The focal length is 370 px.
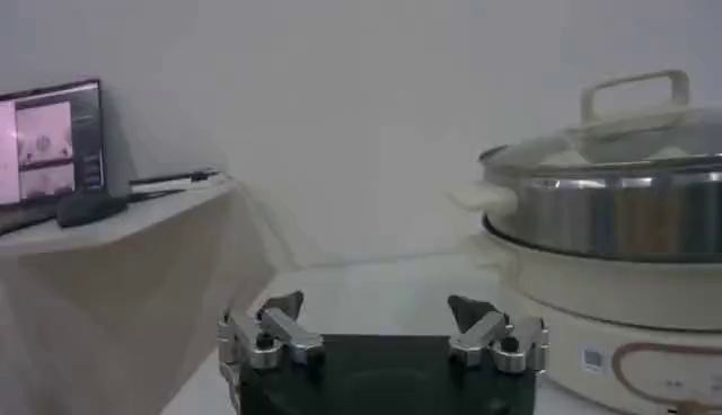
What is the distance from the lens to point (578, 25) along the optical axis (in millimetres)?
608

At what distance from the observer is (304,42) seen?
2.313 feet

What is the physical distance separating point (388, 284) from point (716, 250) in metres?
0.461

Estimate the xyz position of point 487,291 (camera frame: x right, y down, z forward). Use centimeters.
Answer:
(19.6, 12.7, 56.3)

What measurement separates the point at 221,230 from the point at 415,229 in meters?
0.426

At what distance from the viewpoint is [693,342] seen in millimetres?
271

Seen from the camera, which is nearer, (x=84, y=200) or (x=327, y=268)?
(x=84, y=200)

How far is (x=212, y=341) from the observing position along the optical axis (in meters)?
0.891

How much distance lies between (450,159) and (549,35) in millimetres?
261

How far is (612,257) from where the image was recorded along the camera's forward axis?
0.278 metres

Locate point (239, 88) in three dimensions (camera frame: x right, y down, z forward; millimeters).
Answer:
(-239, -240, 746)

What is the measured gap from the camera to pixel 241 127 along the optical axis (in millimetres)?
765

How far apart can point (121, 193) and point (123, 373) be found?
19.00 inches

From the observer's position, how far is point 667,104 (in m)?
0.614

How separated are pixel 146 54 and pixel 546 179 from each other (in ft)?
2.626

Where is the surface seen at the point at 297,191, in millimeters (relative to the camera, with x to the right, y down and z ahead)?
(-128, -35, 779)

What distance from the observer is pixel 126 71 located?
77.1 centimetres

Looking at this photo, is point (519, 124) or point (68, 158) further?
point (68, 158)

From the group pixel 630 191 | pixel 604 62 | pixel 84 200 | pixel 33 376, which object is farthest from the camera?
pixel 33 376

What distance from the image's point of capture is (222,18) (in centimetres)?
71.9

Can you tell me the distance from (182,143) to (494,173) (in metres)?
0.674

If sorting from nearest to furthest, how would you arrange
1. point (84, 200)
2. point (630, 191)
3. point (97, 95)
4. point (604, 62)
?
point (630, 191) → point (84, 200) → point (604, 62) → point (97, 95)

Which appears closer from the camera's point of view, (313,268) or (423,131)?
(423,131)
